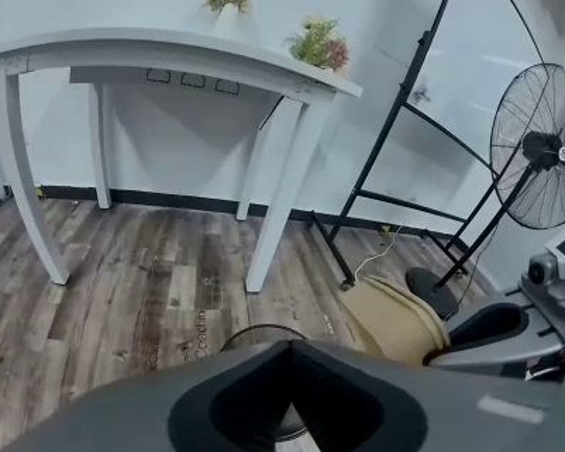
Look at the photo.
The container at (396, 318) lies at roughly 15 cm from the camera.
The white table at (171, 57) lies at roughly 32 cm from the camera.
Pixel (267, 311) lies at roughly 77 cm from the camera.
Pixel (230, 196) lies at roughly 117 cm from the camera.
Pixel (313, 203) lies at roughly 133 cm from the camera.
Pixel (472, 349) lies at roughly 10 cm from the camera.
